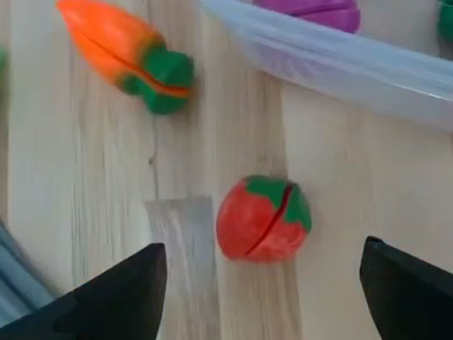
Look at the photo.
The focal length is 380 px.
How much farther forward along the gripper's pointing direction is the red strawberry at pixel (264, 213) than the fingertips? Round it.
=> 6 cm
